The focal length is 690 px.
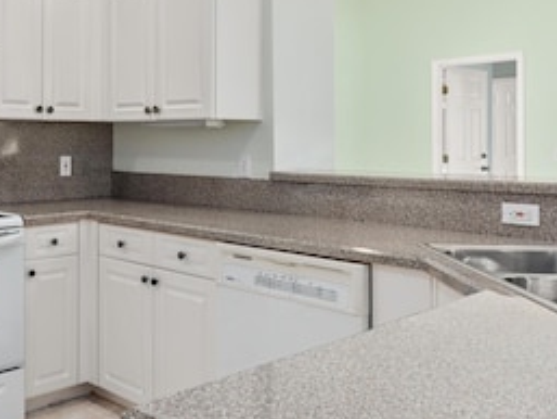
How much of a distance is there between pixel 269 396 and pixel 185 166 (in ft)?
8.82

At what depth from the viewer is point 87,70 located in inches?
133

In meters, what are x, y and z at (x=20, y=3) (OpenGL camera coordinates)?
(-1.23, 0.99, -3.05)

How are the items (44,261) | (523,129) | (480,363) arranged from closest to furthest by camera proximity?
(480,363), (44,261), (523,129)

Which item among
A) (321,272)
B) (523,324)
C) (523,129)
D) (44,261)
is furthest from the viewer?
(523,129)

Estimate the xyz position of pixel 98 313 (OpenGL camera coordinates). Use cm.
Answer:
(-83, -48, -311)

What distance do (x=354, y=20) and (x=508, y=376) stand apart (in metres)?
6.87

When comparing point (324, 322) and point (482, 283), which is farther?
point (324, 322)

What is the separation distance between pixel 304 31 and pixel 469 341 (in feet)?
7.66

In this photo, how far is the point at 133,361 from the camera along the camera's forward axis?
9.85 feet

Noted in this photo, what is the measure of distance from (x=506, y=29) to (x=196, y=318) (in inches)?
202

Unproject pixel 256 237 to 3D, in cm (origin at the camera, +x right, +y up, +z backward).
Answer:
(-9, -10, -253)

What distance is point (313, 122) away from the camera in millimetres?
3420

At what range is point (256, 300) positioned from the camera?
2.57 metres

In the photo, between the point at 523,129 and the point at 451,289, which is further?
the point at 523,129

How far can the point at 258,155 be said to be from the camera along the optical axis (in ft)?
10.8

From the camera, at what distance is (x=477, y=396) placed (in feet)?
3.29

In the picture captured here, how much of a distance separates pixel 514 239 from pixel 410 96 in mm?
4928

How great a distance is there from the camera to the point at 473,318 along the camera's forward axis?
1.44m

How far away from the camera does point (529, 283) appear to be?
1.94m

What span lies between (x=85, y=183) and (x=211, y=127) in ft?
2.83

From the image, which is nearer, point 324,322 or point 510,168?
point 324,322

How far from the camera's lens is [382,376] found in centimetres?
105
